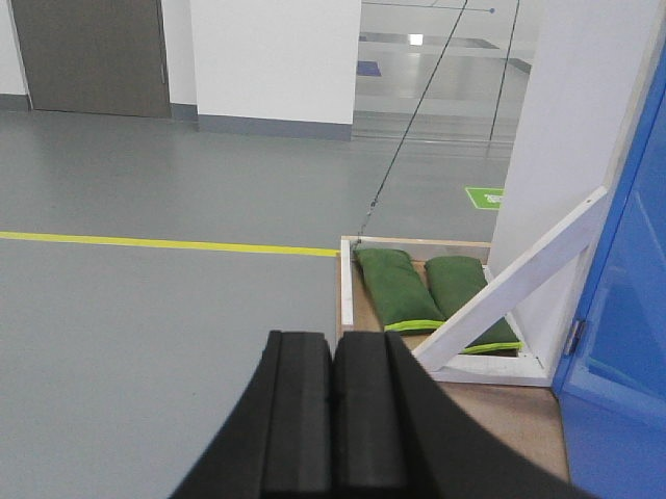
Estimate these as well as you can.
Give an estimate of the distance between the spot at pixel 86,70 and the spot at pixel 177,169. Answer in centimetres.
approx. 127.4 centimetres

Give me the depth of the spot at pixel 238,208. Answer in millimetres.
approx. 2295 millimetres

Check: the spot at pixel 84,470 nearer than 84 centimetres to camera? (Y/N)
N

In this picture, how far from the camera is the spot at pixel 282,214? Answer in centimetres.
approx. 225.4 centimetres

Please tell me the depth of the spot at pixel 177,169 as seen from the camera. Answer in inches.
approx. 104.6 inches

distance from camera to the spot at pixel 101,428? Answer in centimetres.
approx. 119.2 centimetres

